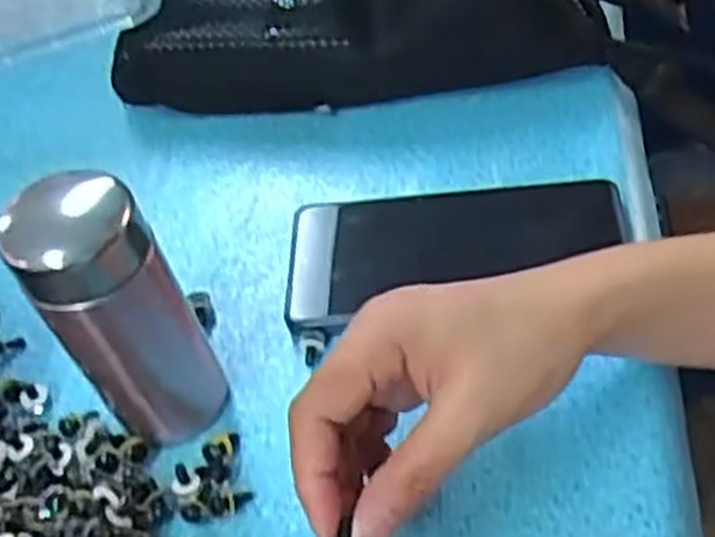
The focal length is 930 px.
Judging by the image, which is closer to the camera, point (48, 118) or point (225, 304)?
point (225, 304)

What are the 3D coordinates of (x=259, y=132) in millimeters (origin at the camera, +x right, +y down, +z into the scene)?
(-57, -80, 556)

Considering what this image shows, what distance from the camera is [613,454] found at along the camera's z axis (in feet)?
1.258

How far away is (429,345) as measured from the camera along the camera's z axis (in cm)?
32.8

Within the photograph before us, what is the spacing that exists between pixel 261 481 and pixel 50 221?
0.138 metres

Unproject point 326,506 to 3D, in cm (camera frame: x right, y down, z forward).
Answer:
(-1.0, 8.1, 32.2)

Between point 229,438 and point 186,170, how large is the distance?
18.3 centimetres

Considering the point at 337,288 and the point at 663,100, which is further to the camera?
the point at 663,100

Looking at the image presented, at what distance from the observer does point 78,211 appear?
0.364 meters

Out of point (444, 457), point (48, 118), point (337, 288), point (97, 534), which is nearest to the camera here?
point (444, 457)

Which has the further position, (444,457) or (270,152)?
(270,152)

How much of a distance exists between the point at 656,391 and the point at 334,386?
15.9 cm

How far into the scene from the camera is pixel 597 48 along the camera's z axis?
534 millimetres

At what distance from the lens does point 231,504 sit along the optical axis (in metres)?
0.400

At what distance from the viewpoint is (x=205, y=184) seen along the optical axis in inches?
20.96

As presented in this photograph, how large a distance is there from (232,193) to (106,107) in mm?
106

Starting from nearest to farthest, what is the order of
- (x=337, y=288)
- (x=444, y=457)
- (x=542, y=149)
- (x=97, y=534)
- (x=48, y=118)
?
1. (x=444, y=457)
2. (x=97, y=534)
3. (x=337, y=288)
4. (x=542, y=149)
5. (x=48, y=118)

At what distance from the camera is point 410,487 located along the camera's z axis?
1.063ft

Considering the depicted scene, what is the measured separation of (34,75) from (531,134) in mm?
285

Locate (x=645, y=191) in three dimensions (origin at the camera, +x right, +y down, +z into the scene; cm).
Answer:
(15.6, -4.2, 49.1)

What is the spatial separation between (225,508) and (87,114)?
0.277m

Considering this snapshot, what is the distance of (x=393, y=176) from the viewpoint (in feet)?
1.692

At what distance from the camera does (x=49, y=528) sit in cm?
38.2
